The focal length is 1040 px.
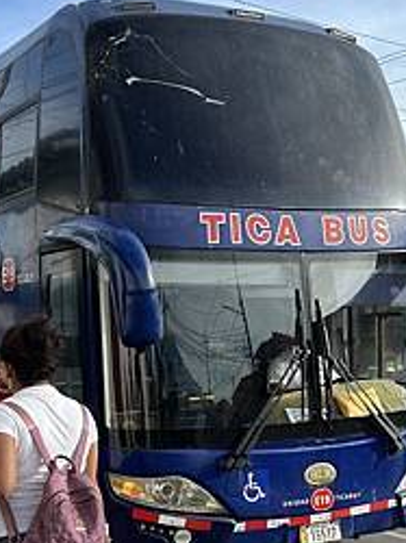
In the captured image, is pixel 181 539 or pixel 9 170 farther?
pixel 9 170

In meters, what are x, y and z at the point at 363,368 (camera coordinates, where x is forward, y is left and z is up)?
(6.60, -1.03, -0.62)

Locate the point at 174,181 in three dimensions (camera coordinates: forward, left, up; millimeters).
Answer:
(6289, 170, 544)

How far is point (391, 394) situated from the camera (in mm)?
6716

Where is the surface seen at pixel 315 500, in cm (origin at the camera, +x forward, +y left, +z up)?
(613, -67, -137)

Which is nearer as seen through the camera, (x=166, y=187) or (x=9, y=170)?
(x=166, y=187)

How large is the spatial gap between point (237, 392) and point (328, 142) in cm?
185

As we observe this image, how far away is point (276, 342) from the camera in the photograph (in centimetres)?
630

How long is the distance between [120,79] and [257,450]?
244cm

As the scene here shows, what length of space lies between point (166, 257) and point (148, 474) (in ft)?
4.17

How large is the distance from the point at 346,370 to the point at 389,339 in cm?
49

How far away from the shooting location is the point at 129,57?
660cm

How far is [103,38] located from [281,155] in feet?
4.44

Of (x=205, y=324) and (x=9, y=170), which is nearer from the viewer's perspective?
(x=205, y=324)

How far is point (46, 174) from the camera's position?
22.5 feet

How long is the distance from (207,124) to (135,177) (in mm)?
637

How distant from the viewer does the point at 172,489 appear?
5.81 m

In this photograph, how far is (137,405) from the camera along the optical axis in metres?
5.96

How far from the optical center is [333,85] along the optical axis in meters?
7.11

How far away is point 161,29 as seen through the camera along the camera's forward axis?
22.2 feet

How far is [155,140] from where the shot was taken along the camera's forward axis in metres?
6.37
